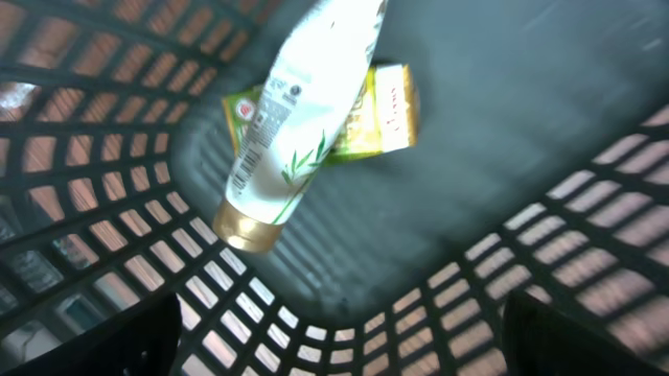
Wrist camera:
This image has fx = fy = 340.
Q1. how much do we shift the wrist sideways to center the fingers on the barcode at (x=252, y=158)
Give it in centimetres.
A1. left 5.4 cm

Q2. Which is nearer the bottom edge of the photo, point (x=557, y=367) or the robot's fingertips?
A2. point (x=557, y=367)

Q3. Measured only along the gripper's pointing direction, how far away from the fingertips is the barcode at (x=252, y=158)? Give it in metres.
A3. 0.138 m

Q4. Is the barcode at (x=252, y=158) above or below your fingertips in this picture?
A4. above

